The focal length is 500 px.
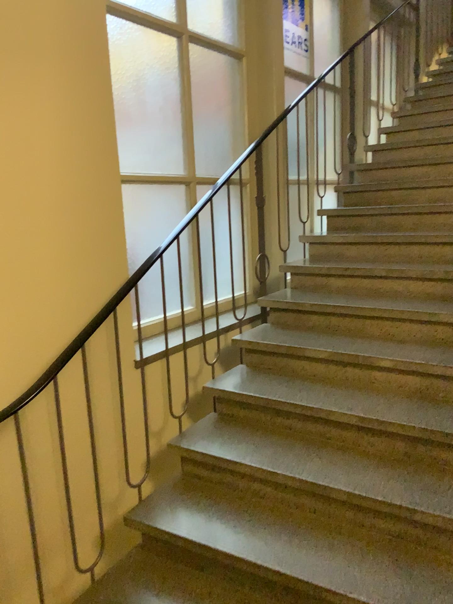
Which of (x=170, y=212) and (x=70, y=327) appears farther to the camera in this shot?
(x=170, y=212)

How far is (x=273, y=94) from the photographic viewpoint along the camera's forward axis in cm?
350

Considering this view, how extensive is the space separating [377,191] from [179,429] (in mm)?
2208

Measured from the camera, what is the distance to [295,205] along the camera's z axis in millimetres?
3568

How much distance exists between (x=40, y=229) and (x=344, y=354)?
1503 mm

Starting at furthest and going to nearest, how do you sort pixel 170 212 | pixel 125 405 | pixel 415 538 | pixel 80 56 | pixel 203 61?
1. pixel 203 61
2. pixel 170 212
3. pixel 125 405
4. pixel 80 56
5. pixel 415 538

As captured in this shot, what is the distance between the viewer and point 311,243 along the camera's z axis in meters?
3.53

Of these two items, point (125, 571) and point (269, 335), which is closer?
point (125, 571)

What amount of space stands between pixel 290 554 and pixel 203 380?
51.3 inches

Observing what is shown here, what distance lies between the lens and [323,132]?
424 centimetres

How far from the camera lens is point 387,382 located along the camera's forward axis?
2.33m

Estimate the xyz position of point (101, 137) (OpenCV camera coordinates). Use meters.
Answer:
(-0.54, -0.69, 2.19)

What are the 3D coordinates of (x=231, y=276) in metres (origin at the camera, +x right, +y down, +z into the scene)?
(0.03, -0.12, 3.00)

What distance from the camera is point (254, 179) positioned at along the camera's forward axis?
3.06m

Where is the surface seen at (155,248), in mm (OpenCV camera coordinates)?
(-391, -267, 2801)

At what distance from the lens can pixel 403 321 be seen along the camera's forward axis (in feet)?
8.52

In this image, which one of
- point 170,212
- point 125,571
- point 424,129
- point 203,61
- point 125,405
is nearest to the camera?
point 125,571

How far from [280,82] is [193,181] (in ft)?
3.60

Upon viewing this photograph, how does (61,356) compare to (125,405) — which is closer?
(61,356)

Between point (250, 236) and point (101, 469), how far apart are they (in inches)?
60.6

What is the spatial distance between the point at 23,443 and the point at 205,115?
7.97 feet

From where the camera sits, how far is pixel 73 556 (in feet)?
5.96

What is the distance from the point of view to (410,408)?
7.04 feet
